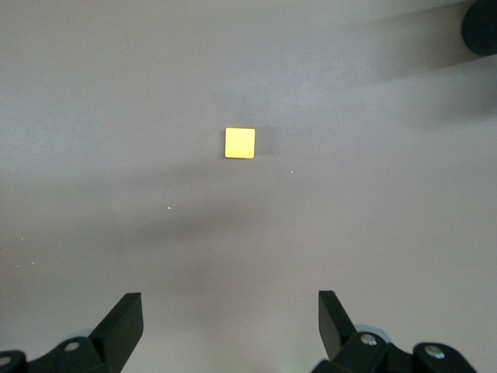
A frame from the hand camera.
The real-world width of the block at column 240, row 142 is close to 53 millimeters.
